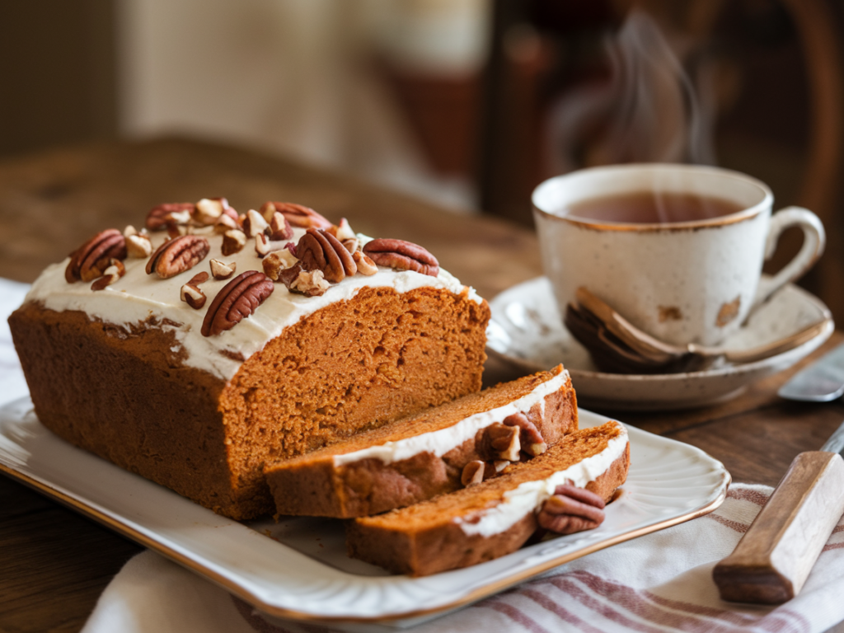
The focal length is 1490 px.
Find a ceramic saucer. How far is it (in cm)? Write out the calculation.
Position in the image: (553, 345)
Edge pixels: (487, 345), (816, 348)
Size in the image = sqrt((816 - 487)^2 + (348 - 345)^2) = 329 px
True size ≈ 13.9 cm
Distance from the camera = focal length * true size / size in the image = 1490 * 13.9 / 329 = 63.0 cm
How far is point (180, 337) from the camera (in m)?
0.503
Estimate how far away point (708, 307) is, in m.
0.604
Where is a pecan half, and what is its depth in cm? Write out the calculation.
Position in the image: (402, 255)
Edge pixels: (364, 246), (438, 266)
Size in the image = sqrt((438 - 364)^2 + (266 - 246)^2) = 77 px
True size ≈ 2.7 cm
Distance from the camera = focal length * true size / size in the image = 1490 * 2.7 / 77 = 52.2 cm
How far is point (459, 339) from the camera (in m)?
0.548
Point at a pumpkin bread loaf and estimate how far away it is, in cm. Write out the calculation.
Position in the image: (239, 344)
Edge pixels: (23, 360), (485, 323)
Size in the image = sqrt((485 - 23)^2 + (360 - 323)^2) = 463 px
True size ≈ 16.2 cm
Distance from the camera = focal length * true size / size in the image = 1490 * 16.2 / 463 = 52.1 cm
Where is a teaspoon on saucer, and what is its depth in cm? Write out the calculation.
Position in the image: (652, 350)
Edge pixels: (565, 325), (816, 335)
Size in the image = sqrt((816 - 565)^2 + (335 - 325)^2) = 251 px
True size ≈ 10.1 cm
Distance from the camera = focal length * true size / size in the image = 1490 * 10.1 / 251 = 60.0 cm
